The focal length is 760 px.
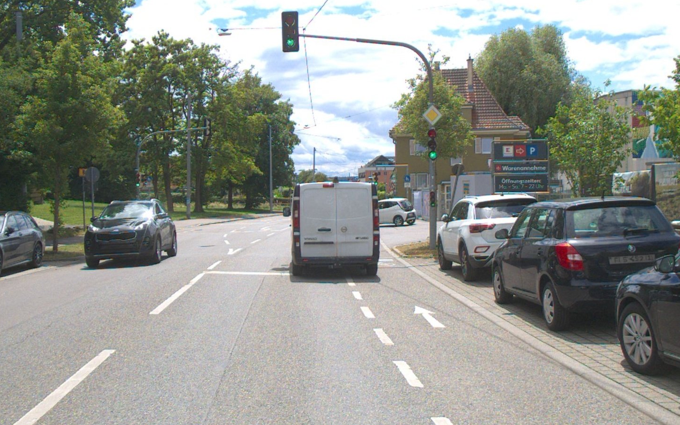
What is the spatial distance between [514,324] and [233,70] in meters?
72.3

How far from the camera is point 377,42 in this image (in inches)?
830

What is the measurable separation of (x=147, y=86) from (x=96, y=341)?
66842 mm

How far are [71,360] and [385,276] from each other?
956 centimetres

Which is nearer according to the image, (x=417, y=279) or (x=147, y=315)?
(x=147, y=315)

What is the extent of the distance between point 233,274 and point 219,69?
58.9 m

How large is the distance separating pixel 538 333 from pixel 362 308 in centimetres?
304

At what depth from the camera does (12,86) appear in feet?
76.5

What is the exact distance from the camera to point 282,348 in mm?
8096

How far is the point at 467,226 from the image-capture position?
14753mm

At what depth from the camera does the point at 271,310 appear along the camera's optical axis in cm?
1105

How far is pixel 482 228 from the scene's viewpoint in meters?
14.3

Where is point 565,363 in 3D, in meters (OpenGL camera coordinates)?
(2.18, -1.39, -7.48)

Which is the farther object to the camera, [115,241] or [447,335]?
[115,241]

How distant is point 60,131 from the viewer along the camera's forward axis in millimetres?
22219

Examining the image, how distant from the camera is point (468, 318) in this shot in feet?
33.9

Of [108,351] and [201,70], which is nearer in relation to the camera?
[108,351]

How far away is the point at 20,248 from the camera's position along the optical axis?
18.4 meters

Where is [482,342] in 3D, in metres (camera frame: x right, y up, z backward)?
(1.57, -1.38, -8.52)

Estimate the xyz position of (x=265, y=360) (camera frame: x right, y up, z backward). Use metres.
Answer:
(-0.73, -1.37, -7.40)

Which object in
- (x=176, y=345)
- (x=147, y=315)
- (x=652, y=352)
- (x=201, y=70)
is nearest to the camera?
(x=652, y=352)

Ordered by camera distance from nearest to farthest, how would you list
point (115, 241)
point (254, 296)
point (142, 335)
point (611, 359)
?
point (611, 359) < point (142, 335) < point (254, 296) < point (115, 241)

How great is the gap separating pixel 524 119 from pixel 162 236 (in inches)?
2345
